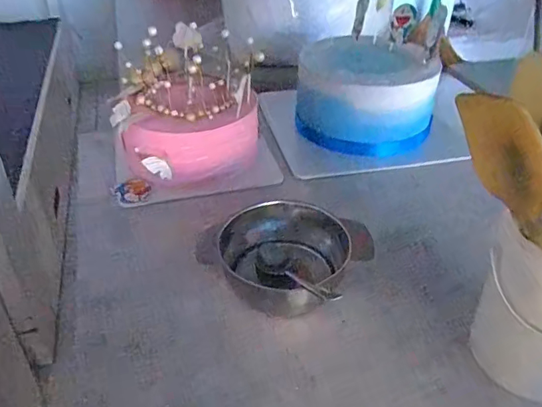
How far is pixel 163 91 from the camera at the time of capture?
0.586 meters

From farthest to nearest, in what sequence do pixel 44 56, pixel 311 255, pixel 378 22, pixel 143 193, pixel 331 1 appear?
pixel 44 56 > pixel 331 1 > pixel 378 22 > pixel 143 193 > pixel 311 255

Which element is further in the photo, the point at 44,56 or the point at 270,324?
the point at 44,56

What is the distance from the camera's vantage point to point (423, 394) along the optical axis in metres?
0.387

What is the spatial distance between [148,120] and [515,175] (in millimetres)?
427

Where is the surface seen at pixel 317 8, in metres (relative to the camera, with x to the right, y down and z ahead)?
(0.089, -0.372, 0.915)

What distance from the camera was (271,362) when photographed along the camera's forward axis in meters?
0.403

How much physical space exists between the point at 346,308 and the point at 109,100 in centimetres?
39.1

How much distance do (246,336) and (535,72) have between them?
0.292 m

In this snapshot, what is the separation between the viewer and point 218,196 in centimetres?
60.7

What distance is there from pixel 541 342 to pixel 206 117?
0.418 meters

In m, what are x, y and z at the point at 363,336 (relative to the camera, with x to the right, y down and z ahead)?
(0.082, 0.117, 0.424)

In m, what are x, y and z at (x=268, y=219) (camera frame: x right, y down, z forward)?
(-0.003, 0.018, 0.519)

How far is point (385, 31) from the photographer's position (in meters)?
0.749

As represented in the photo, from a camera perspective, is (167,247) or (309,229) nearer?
(309,229)

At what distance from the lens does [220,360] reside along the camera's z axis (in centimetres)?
40.1

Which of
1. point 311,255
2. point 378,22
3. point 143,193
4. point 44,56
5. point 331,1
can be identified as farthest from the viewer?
point 44,56

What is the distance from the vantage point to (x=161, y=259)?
2.166 ft

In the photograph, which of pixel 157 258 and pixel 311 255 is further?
pixel 157 258

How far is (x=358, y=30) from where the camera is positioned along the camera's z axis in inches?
29.35

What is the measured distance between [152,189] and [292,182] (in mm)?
181

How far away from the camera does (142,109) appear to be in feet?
1.945

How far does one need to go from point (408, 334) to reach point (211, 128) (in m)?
0.320
